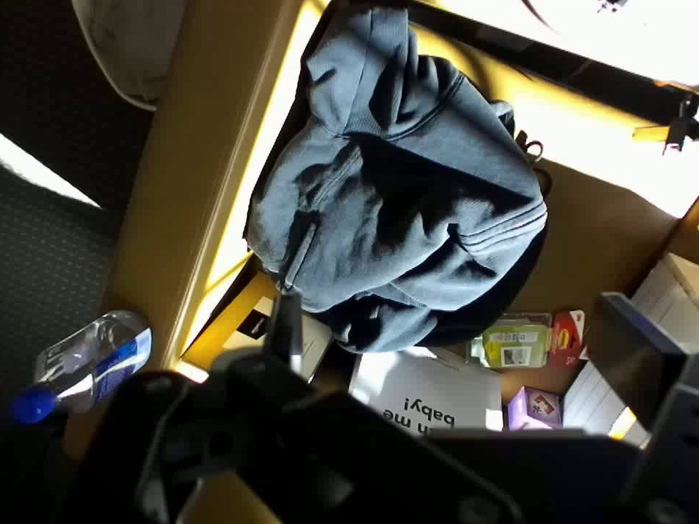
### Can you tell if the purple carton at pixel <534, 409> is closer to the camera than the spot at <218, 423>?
No.

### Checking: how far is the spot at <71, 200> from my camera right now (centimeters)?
134.3 cm.

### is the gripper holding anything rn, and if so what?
I can't tell from this view, since the gripper is mostly in dark shadow and nothing is clearly visible in its grasp.

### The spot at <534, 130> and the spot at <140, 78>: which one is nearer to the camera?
The spot at <534, 130>.

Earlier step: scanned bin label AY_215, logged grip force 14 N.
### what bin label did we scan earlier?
The bin label scanned earlier was AY_215.

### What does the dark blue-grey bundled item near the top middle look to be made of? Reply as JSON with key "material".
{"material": "fabric"}

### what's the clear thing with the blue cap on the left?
a plastic bottle

